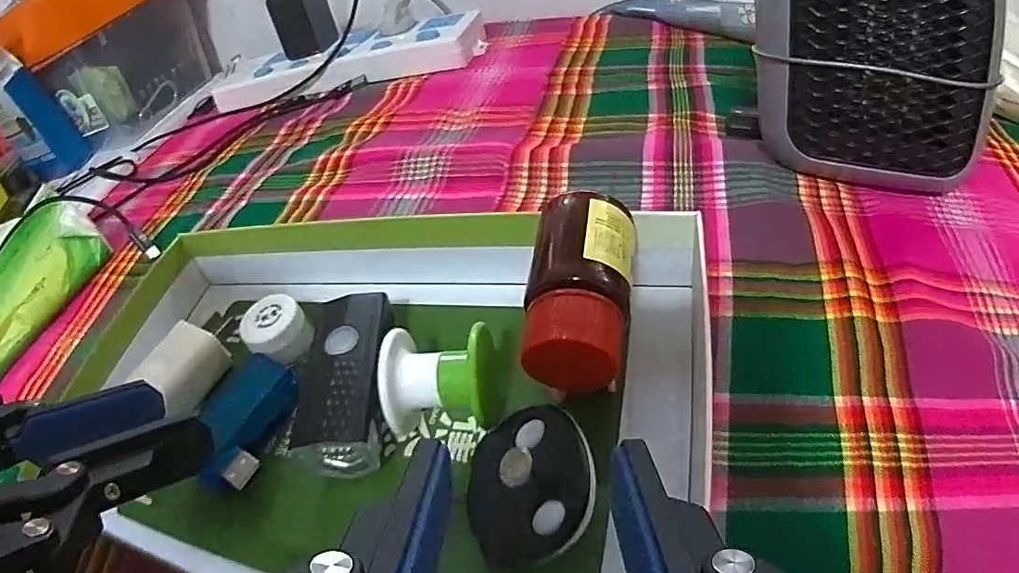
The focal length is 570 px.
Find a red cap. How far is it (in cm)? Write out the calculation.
Location: (573, 328)
Edges: (522, 338), (621, 344)
Apparent size = √((621 - 522)² + (344 - 338)²) = 99 px
Physical size ≈ 2.6 cm
Distance from the camera = focal length × physical size / apparent size = 570 × 2.6 / 99 = 15.0 cm
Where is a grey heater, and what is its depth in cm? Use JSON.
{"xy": [877, 2], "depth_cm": 16.9}
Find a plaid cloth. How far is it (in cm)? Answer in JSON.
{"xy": [964, 400], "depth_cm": 15.1}
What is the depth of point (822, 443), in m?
0.155
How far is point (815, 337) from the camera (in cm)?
18.2
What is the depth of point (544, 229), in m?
0.173
